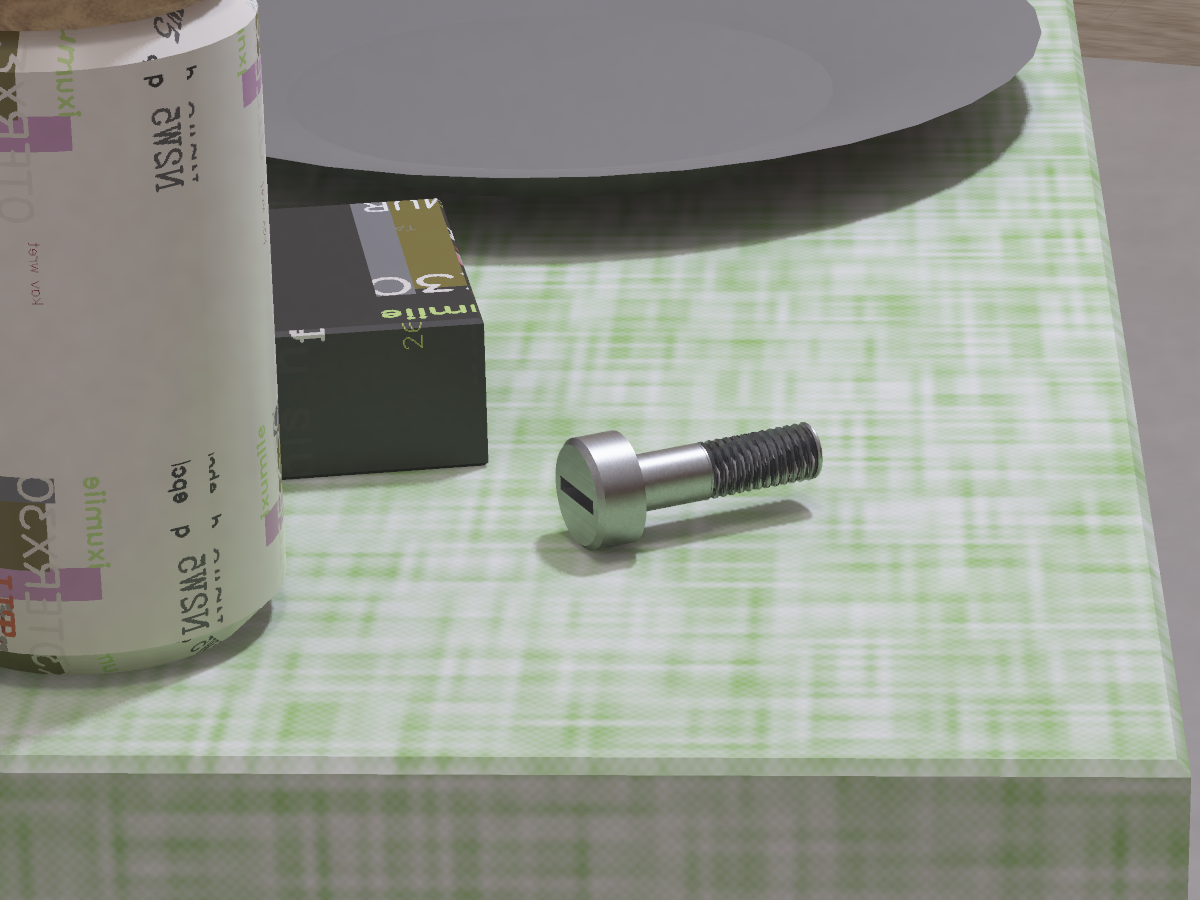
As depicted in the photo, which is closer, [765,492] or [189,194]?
[189,194]

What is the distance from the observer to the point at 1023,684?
70.7cm

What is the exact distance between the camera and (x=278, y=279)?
2.651 feet

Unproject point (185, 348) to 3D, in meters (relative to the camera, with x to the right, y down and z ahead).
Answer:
(-0.063, -0.015, 0.699)

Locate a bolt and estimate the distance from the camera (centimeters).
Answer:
[643,483], 75.2 centimeters

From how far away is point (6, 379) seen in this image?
27.33 inches

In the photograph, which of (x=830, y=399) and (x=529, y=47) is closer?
(x=830, y=399)

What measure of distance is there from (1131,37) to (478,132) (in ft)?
9.578

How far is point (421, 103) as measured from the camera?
984 millimetres

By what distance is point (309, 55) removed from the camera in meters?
1.016

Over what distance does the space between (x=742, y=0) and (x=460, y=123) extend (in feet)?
0.326

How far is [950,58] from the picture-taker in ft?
3.201

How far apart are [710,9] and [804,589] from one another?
32.1 centimetres

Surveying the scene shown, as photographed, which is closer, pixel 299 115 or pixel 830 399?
pixel 830 399

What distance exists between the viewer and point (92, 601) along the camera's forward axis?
2.318 ft

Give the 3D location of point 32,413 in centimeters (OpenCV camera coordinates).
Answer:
(-8.6, -0.6, 69.5)

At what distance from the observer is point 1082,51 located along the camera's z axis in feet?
12.635

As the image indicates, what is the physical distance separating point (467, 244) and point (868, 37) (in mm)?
140
